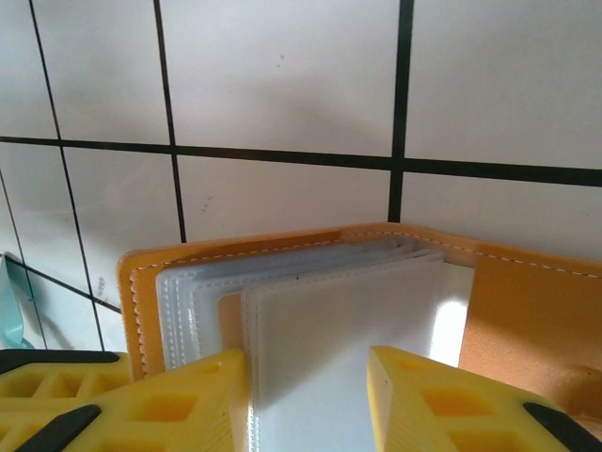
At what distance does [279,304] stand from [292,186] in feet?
0.16

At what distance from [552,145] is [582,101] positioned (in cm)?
1.1

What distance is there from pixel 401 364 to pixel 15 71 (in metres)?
0.27

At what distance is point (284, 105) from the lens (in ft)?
0.41

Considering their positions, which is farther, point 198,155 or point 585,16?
point 198,155

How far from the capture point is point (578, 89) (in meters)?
0.08

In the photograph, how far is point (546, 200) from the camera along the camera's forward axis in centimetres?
9.1

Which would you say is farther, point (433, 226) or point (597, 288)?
point (433, 226)

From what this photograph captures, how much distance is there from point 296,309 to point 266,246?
0.02 metres

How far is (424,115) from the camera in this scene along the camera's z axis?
3.98 inches

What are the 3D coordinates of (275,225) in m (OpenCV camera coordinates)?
(-0.010, -0.002, 0.140)

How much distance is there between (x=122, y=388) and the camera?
0.229 ft

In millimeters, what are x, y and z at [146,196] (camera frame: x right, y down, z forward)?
(-75, -16, 180)

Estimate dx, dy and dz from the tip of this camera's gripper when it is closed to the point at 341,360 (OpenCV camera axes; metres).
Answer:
(0.010, 0.002, 0.012)

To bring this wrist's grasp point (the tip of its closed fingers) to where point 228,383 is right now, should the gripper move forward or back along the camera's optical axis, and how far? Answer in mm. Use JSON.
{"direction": "back", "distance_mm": 20}

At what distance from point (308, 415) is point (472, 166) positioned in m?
0.08

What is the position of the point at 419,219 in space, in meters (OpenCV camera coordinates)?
(0.035, -0.003, 0.109)

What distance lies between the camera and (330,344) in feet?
0.34

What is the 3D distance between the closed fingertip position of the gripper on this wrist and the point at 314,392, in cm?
1.8

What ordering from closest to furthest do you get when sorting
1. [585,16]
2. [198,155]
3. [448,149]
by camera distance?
[585,16]
[448,149]
[198,155]

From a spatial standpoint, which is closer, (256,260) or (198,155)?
(256,260)

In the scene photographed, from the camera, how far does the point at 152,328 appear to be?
0.10 metres

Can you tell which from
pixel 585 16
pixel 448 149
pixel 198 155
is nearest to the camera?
pixel 585 16

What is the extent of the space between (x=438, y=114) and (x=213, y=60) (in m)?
0.08

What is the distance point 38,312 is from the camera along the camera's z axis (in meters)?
0.31

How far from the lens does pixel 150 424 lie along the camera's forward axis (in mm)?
58

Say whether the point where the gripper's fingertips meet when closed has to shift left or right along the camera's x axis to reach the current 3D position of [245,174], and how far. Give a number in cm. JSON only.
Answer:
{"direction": "left", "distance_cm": 2.3}
